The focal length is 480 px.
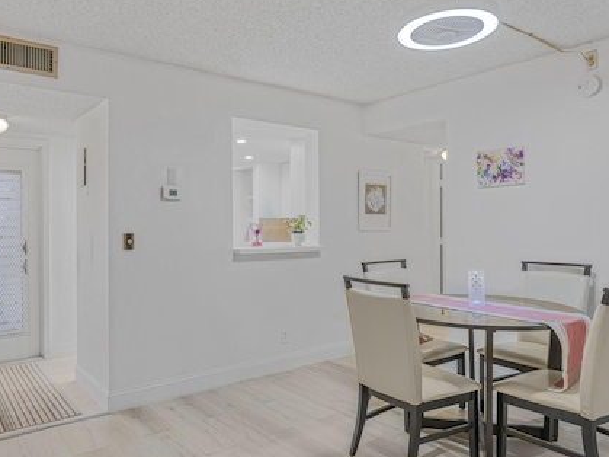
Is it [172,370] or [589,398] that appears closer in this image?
[589,398]

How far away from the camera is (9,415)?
10.1 feet

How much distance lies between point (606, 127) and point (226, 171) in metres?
2.60

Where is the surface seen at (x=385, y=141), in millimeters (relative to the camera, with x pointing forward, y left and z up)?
(5022, -819, 887)

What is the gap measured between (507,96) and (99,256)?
10.6 ft

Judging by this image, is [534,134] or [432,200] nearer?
[534,134]

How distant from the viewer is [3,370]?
13.4 feet

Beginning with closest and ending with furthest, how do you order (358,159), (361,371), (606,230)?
(361,371) → (606,230) → (358,159)

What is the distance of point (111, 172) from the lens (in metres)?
3.18

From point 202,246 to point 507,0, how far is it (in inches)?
98.6

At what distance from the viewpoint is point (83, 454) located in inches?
102

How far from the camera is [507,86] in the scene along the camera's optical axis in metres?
3.73

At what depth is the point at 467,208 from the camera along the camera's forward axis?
399 centimetres

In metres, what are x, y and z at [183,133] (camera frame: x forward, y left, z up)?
(3.54, 0.91, 0.71)

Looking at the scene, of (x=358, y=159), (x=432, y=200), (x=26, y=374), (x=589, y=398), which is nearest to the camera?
(x=589, y=398)

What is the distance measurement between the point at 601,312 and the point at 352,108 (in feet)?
10.1

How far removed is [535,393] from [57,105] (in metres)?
3.37

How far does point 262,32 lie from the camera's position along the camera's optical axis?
9.60ft

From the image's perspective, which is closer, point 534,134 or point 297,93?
point 534,134

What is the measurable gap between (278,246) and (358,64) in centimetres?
162

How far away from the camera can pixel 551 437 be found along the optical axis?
2846 millimetres

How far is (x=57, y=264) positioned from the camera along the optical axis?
4.49 m

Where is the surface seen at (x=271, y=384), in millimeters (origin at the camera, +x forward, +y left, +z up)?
(3795, 270, -1222)
